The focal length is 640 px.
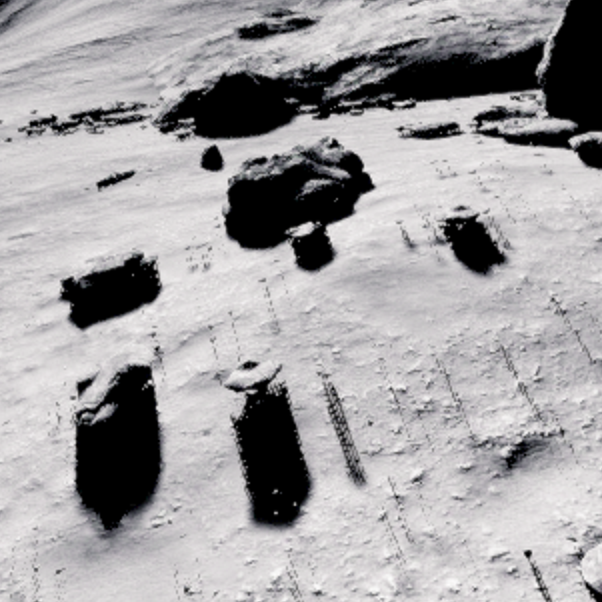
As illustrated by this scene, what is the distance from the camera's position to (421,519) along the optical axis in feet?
15.6

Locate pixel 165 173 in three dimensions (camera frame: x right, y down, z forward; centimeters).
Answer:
(-360, -343, 1674)

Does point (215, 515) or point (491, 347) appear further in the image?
point (491, 347)

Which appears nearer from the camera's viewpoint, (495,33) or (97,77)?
(495,33)

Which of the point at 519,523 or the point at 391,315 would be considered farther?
the point at 391,315

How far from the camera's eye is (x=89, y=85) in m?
37.8

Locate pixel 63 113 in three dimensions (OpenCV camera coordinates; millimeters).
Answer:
(-12297, -9789, 32471)

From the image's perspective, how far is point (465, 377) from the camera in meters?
6.05

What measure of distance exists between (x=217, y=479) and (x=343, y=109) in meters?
17.9

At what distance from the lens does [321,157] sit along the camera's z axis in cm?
1126

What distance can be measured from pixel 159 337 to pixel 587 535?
5443 millimetres

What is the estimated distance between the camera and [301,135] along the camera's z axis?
61.2 ft

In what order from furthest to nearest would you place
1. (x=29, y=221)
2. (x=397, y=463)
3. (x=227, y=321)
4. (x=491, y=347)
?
(x=29, y=221)
(x=227, y=321)
(x=491, y=347)
(x=397, y=463)

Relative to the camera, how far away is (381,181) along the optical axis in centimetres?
1158

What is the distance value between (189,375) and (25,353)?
11.7ft

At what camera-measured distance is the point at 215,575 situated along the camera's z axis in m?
4.82

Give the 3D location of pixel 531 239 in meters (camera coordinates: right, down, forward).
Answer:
(2.83, -0.79, 7.86)

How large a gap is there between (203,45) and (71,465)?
3420cm

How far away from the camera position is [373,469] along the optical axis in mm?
5392

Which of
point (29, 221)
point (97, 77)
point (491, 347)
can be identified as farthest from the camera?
point (97, 77)

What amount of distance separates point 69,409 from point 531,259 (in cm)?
557

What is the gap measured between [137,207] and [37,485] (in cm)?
890

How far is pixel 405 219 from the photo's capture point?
350 inches
